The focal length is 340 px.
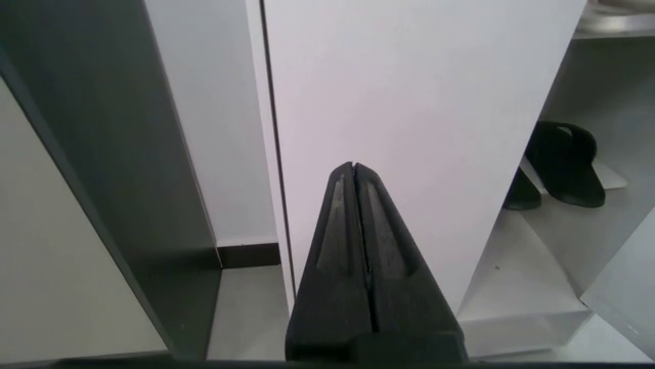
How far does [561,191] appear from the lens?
433 millimetres

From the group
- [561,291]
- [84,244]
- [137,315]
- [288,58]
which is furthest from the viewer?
[561,291]

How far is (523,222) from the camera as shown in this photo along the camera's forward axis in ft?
2.18

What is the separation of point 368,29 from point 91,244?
13.07 inches

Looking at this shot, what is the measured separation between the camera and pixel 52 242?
337 millimetres

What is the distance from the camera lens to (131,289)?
397mm

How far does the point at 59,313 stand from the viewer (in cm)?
41.5

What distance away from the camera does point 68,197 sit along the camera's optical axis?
302mm

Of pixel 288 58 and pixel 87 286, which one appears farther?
pixel 87 286

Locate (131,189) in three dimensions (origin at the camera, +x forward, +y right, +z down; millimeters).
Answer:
(388, -221, 0)

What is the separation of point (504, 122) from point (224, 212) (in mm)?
531

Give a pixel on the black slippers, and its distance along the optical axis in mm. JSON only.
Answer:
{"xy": [563, 164], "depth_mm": 467}

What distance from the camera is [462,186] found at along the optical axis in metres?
0.34

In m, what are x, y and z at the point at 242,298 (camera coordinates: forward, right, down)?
(0.716, -0.174, 0.231)

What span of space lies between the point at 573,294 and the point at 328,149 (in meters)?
0.53

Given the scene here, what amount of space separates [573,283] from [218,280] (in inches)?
26.24

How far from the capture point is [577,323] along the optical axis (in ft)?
1.86

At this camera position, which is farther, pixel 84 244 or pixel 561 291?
pixel 561 291

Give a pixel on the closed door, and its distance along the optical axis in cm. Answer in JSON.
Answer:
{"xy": [409, 92], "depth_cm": 27.1}
